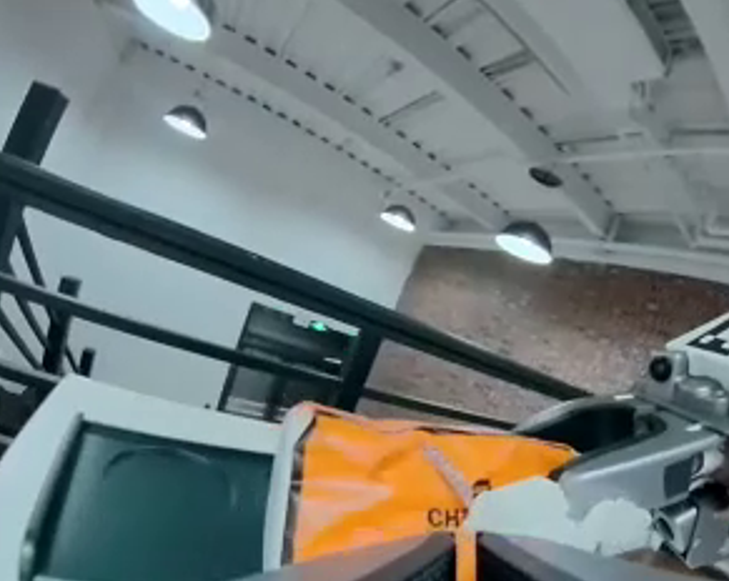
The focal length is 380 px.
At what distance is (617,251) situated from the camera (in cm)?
334.9

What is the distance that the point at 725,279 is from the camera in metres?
2.307

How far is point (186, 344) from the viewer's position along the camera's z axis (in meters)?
0.877

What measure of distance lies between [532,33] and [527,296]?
9.670ft

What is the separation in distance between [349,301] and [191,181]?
183.61 inches

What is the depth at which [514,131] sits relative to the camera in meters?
3.015

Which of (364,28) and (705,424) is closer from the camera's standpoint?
(705,424)

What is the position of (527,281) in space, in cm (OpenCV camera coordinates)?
(193.7, -14.5, 427.7)

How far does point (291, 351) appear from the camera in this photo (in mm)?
6124

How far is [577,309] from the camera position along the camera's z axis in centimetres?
356.7

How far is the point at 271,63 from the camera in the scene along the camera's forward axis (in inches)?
156.87

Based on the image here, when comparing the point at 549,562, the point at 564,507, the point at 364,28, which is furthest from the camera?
the point at 364,28

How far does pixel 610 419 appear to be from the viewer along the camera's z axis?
20.4 centimetres

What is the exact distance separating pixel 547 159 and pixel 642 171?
0.885m

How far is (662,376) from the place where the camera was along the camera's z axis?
0.189 meters

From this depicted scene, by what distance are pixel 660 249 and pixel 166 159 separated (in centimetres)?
566.6

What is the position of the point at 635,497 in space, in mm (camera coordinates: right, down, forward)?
(111, 87, 117)

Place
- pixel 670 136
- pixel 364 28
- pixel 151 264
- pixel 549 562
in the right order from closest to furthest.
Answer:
pixel 549 562 < pixel 670 136 < pixel 364 28 < pixel 151 264

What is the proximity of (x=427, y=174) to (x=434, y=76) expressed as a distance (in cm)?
207.4

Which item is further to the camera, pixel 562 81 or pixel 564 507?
pixel 562 81

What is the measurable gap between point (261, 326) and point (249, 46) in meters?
3.747

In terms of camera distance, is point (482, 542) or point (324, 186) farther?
point (324, 186)

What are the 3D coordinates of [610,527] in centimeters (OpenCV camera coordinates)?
(9.8, 9.8, 11.5)
